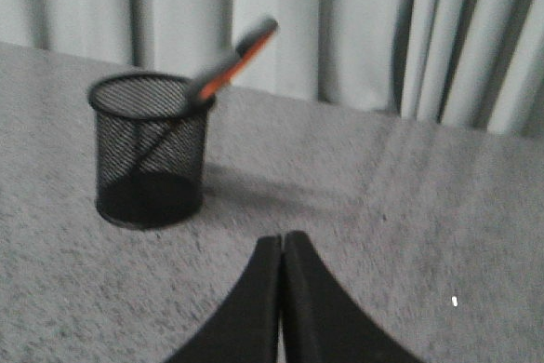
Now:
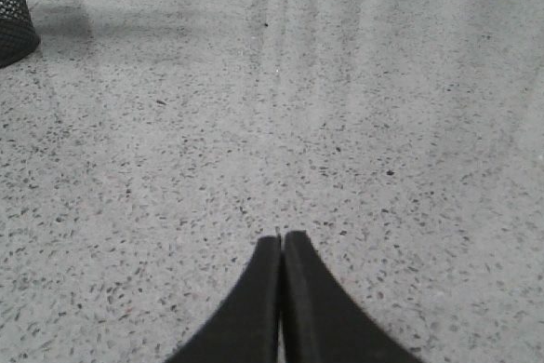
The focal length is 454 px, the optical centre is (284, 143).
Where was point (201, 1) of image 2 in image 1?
[330, 179]
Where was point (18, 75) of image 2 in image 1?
[185, 236]
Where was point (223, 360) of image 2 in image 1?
on the gripper
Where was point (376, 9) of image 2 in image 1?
[488, 219]
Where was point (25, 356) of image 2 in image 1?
out of view
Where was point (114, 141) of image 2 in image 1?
hidden
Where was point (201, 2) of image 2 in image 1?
[330, 180]
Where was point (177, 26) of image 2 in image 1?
[309, 205]
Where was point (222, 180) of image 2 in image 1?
out of view
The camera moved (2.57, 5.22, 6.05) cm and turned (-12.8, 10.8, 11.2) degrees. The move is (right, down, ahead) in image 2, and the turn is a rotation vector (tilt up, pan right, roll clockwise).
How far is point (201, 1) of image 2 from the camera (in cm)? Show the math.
Match in image 1: (330, 179)
Lens distortion: small
With the camera's turn undone = (330, 179) rotated by (12.8, -10.8, -11.2) degrees = (241, 76)
Shift in y = 76 - 1 = 75 px
Pixels from centre = 76 - 143 = -67 px
Depth = (focal length · move down - pixels from centre · move ahead) / shift = (454 · 5.22 - (-67) · 6.05) / 75 = (2369.88 - (-405.35)) / 75 = 2775.23 / 75 = 37.0 cm
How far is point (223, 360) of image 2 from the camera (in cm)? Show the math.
Match in image 1: it moves with the camera, so can't triangulate
Depth by eye ≈ 6.5 cm
